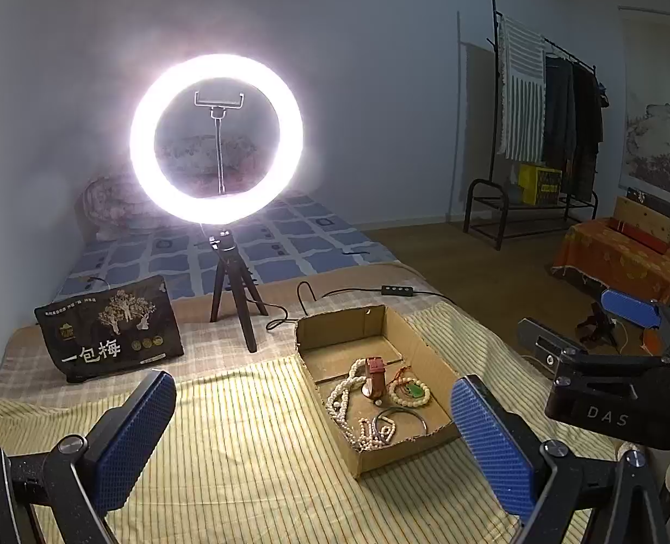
Q1. Quick one: how much further out is the spot at pixel (x=100, y=69) than the spot at pixel (x=123, y=309)?
[a] 27.1 inches [b] 6.1 inches [c] 2.9 inches [d] 12.8 inches
A1. a

Q2. Quick one: how much further out is the spot at pixel (x=138, y=227) than the spot at pixel (x=200, y=262)?
[a] 7.8 inches [b] 16.7 inches
A2. a

Q3. Quick one: how much further out is the spot at pixel (x=410, y=263) than the spot at pixel (x=418, y=526)?
[a] 37.8 inches [b] 85.6 inches [c] 56.8 inches [d] 128.8 inches
A3. c

Q4. How far is the spot at pixel (x=259, y=438) from me, looking through this camera?
[a] 8.6 inches [b] 26.4 inches [c] 15.1 inches
A4. c

